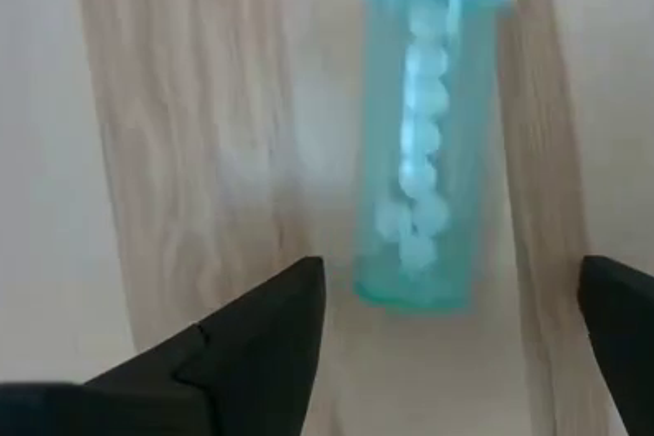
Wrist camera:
Describe the move, relative to the hand, that would put the fingertips at the teal bottle seen at (425, 134).
=> 0.2 inches to the left, 1.2 inches up, 0.2 inches forward
